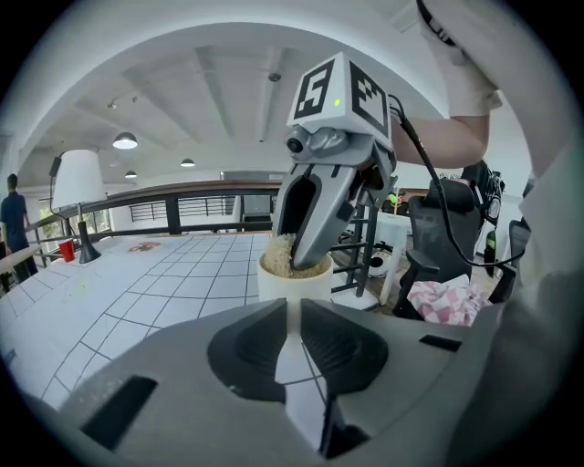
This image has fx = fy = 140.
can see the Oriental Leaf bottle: False
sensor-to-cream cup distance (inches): 4.4
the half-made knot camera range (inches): No half-made knot in view
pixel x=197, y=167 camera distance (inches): 193.7
